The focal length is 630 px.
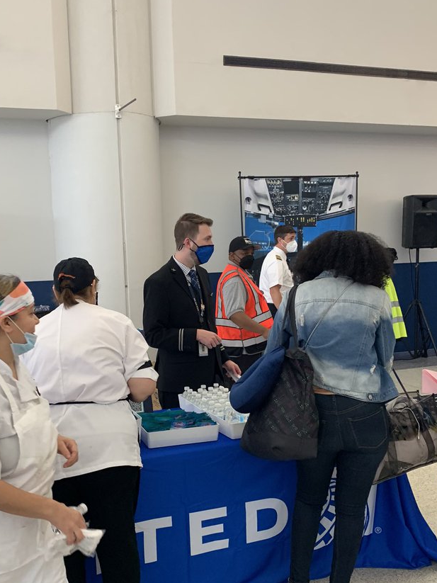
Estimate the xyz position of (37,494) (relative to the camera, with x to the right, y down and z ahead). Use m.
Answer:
(-0.45, 0.50, 1.50)

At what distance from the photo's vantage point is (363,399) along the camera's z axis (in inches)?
86.3

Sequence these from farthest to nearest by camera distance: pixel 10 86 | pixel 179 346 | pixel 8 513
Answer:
pixel 10 86 → pixel 179 346 → pixel 8 513

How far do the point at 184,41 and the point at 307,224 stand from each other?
221 centimetres

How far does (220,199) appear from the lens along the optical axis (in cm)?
661

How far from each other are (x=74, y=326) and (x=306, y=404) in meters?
0.83

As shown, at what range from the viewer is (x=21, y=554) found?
1.48 meters

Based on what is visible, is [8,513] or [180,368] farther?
[180,368]

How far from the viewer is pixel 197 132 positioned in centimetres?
647

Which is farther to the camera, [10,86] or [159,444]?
[10,86]

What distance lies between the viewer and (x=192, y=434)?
7.99ft

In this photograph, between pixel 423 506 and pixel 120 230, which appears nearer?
pixel 423 506

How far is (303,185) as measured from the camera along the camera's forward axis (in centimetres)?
673

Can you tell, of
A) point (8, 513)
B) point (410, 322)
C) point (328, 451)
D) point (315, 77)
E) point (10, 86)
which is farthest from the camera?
point (410, 322)

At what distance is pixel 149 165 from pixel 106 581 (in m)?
4.41

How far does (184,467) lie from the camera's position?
2.36 metres

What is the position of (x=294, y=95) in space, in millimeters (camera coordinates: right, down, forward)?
(736, -1914, 6341)

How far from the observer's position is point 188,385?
3.22 metres

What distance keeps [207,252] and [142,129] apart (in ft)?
9.45

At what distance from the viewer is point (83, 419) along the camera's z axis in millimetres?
1937

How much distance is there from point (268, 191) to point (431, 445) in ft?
14.4

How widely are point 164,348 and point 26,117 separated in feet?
11.6

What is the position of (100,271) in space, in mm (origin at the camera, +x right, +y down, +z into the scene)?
(-1068, -178, 5654)
